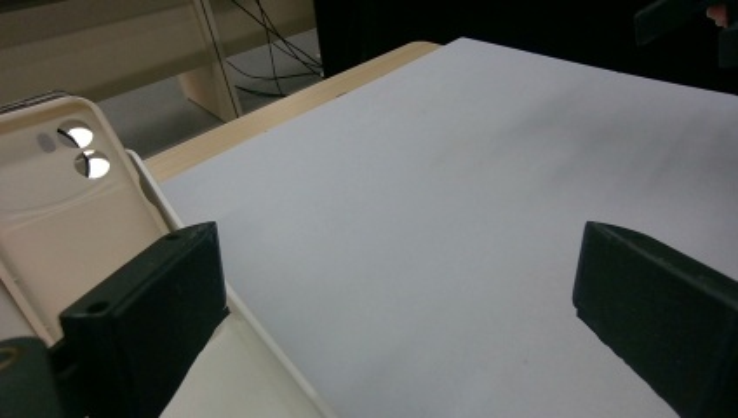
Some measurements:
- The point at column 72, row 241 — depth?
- Approximately 22.3 centimetres.
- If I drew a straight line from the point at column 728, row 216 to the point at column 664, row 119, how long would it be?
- Approximately 15.9 centimetres.
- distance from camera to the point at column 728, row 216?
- Approximately 30.7 centimetres.
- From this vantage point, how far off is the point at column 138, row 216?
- Approximately 23.9 centimetres.
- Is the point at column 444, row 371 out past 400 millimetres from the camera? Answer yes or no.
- No.
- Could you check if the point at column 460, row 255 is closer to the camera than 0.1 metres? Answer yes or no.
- No.
